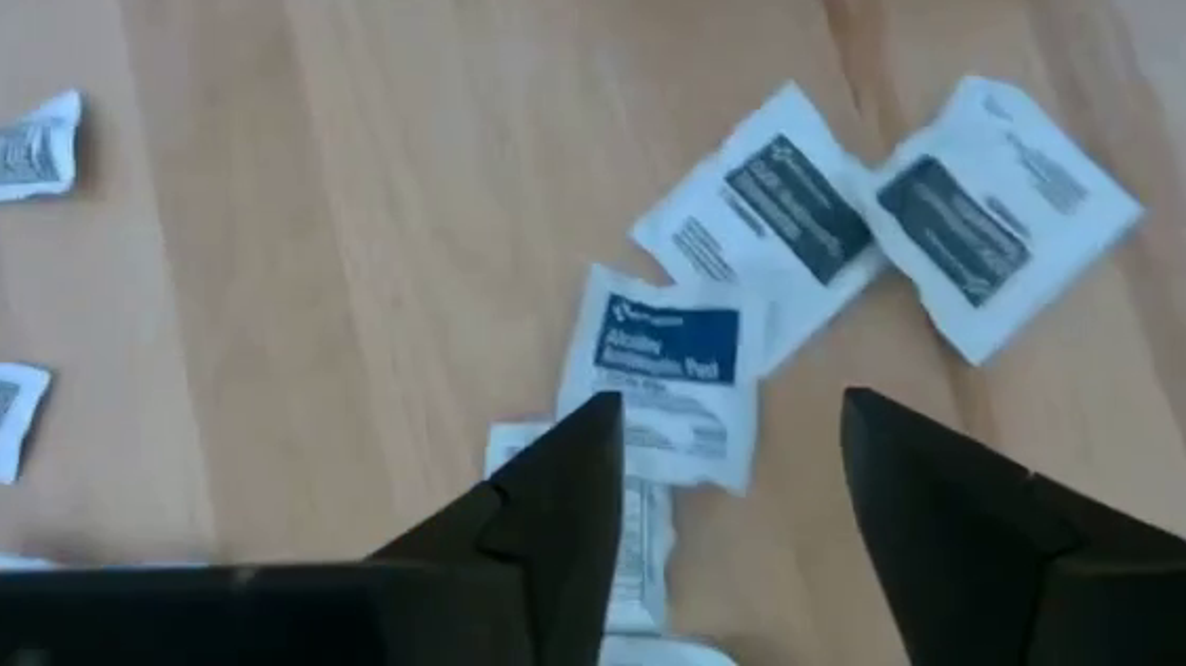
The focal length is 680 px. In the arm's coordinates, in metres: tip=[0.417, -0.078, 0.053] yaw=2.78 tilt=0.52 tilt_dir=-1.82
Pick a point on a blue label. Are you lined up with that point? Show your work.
Blue label: pixel (662, 342)
Where the gripper would land: (723, 411)
Offset right in the picture ≈ -0.015 m
Offset up in the picture ≈ 0.017 m
Picture right, in the arm's axes = (cos(yaw), sin(yaw)) = (cos(2.78), sin(2.78)) = (-0.935, 0.354)
Picture up, in the arm's axes = (-sin(yaw), cos(yaw)) = (-0.354, -0.935)
Move = offset right · picture right + offset up · picture up = -0.015 · (-0.935, 0.354) + 0.017 · (-0.354, -0.935) = (0.008, -0.021) m
Target = tip + move = (0.417, -0.078) + (0.008, -0.021) = (0.425, -0.099) m
Length of the move = √(0.008² + (-0.021)²) = 0.022 m
Lined up (within 0.02 m)? 0.022 ≥ 0.02, so no
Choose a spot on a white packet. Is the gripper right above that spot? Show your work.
White packet: pixel (759, 226)
Where the gripper would land: (723, 411)
Offset right in the picture ≈ 0.009 m
Offset up in the picture ≈ 0.044 m
Picture right, in the arm's axes = (cos(yaw), sin(yaw)) = (cos(2.78), sin(2.78)) = (-0.935, 0.354)
Picture up, in the arm's axes = (-sin(yaw), cos(yaw)) = (-0.354, -0.935)
Move = offset right · picture right + offset up · picture up = 0.009 · (-0.935, 0.354) + 0.044 · (-0.354, -0.935) = (-0.024, -0.038) m
Target = tip + move = (0.417, -0.078) + (-0.024, -0.038) = (0.393, -0.116) m
Length of the move = √((-0.024)² + (-0.038)²) = 0.045 m
Lined up (within 0.02 m)? 0.045 ≥ 0.02, so no
